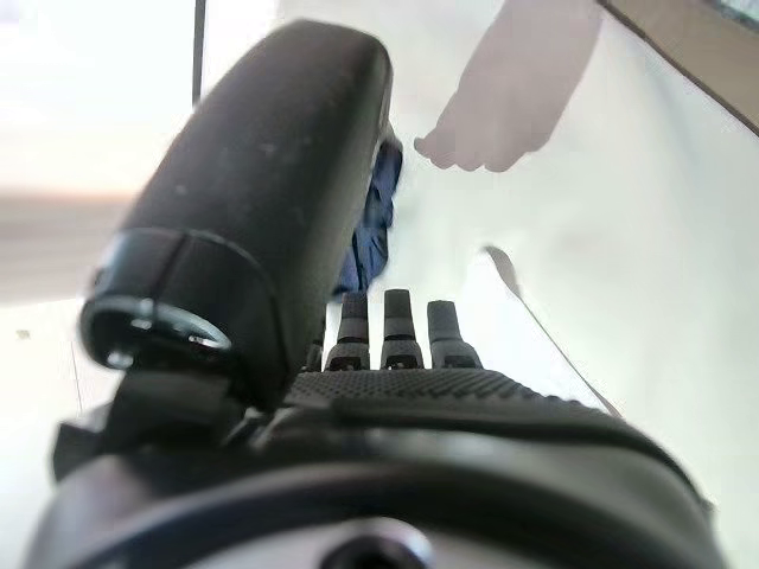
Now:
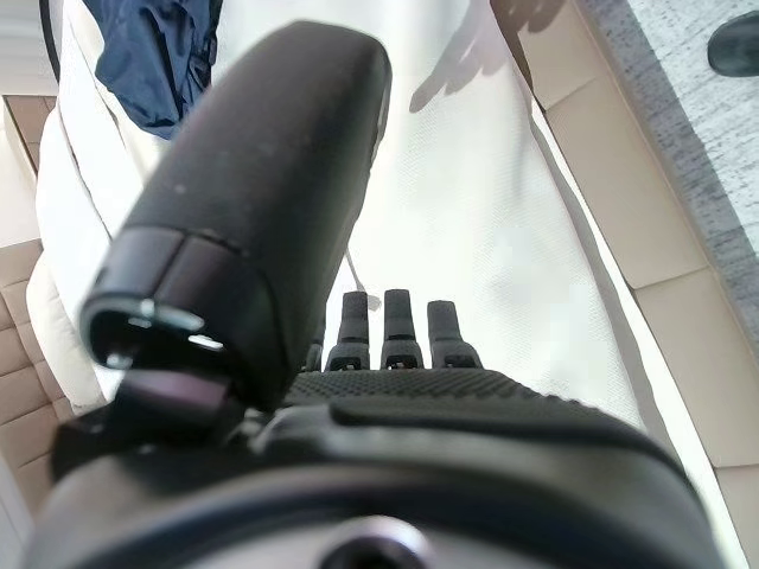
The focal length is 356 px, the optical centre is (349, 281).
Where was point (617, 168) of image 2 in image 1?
out of view
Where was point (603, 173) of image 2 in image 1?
out of view
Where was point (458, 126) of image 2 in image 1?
[742, 220]
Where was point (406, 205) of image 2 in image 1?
[706, 337]
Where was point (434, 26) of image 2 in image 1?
[659, 119]
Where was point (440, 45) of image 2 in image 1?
[675, 136]
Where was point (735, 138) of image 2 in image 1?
out of view
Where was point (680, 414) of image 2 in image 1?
out of view
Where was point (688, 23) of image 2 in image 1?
out of view
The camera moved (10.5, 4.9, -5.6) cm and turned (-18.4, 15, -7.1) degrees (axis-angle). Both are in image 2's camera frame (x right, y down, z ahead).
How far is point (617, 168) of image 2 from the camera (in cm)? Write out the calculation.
Match in image 1: out of view, so can't triangulate
Estimated depth ~ 39.5 cm
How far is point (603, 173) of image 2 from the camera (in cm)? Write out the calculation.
Match in image 1: out of view, so can't triangulate
Estimated depth ~ 39.8 cm
